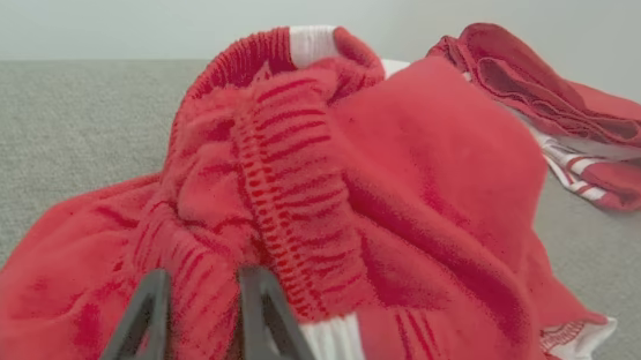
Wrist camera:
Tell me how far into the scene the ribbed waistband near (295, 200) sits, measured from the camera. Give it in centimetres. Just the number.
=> 11.6
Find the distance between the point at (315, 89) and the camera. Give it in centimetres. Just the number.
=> 13.1
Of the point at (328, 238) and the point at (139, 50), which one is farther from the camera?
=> point at (139, 50)
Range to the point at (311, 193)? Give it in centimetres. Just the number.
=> 11.7
